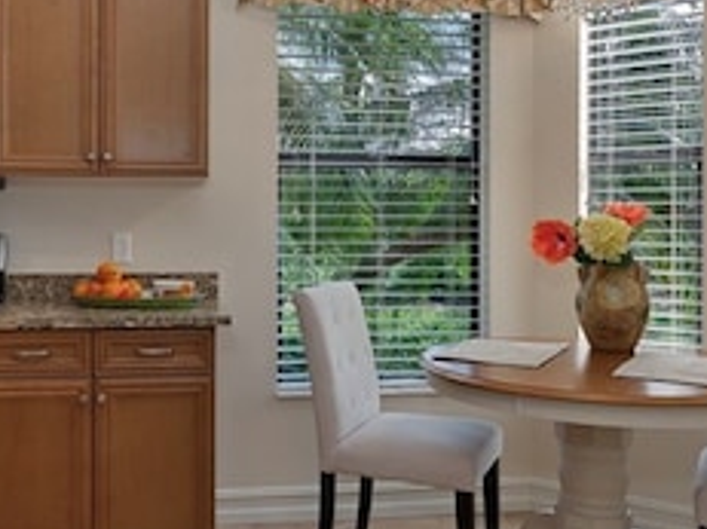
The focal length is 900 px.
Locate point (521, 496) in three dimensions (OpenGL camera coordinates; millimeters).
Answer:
(677, -960, -3860)

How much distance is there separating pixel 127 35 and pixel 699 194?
2215mm

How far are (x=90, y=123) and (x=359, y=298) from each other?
1222mm

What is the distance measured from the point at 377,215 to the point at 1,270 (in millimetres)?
1520

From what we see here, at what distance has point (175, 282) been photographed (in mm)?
3426

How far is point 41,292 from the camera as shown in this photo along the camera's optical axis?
10.9ft

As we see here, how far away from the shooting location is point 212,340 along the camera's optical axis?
9.61ft

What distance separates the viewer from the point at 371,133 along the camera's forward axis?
3749 mm

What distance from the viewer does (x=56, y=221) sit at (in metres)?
3.34

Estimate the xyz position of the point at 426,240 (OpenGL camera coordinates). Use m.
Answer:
(0.29, 0.11, -3.83)

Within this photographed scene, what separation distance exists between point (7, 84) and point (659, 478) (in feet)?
9.30

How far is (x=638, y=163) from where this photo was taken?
3.68 m

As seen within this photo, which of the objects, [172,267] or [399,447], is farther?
[172,267]

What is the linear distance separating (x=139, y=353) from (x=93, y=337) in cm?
16

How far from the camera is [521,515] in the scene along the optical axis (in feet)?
12.4

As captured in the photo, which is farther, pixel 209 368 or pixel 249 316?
pixel 249 316

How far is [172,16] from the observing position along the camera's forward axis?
308 cm

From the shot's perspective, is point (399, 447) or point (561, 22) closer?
point (399, 447)

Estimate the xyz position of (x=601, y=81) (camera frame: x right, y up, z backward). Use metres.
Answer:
(0.98, 0.74, -3.73)

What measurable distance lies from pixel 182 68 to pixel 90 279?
843 millimetres

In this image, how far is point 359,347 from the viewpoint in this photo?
3.25 metres
